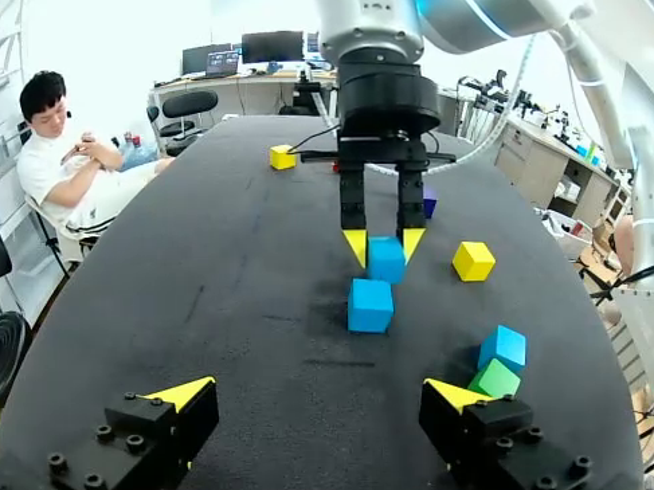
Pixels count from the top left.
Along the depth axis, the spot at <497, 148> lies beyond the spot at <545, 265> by 1.5 m.
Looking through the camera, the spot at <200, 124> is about 2.5 m away.
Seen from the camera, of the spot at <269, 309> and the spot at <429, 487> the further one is the spot at <269, 309>.
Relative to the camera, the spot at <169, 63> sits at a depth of 2.2 m.
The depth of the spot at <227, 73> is 2.1 m.
